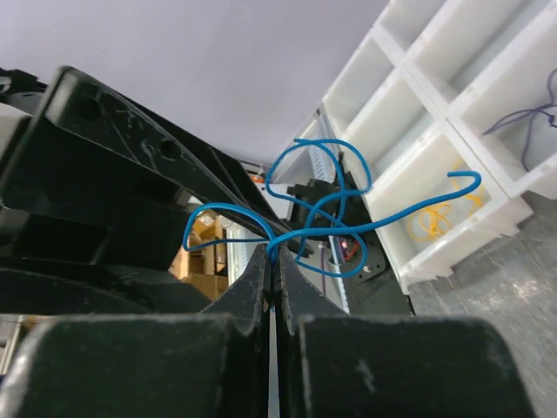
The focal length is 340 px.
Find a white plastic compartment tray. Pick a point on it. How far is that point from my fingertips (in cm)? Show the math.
Where the fingertips would meet: at (271, 251), depth ≈ 14.9 cm
White plastic compartment tray: at (511, 84), depth ≈ 33.9 cm
Forward = object depth - fingertip depth = 33.9 - 14.9 = 19.0 cm
Right of the fingertips ≈ 23.8 cm
Down from the fingertips ≈ -14.4 cm
Straight-line distance = √(forward² + right² + down²) = √(19.0² + 23.8² + (-14.4)²) = 33.7 cm
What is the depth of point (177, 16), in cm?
55.9
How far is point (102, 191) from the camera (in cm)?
15.4
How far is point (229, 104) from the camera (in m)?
0.726
